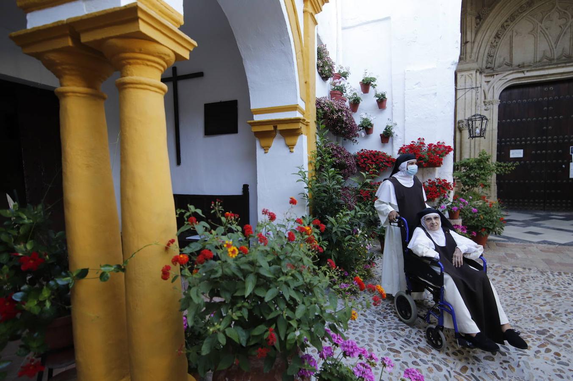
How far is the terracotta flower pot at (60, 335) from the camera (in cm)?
158.6
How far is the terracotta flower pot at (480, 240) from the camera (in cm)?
508.6
